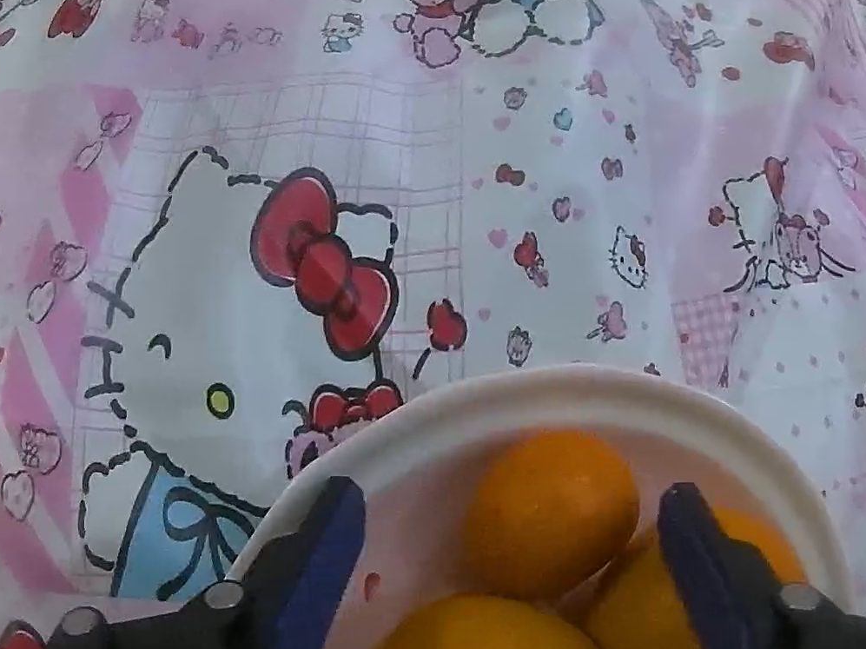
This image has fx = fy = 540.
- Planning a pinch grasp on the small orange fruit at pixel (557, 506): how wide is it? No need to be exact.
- 44 mm
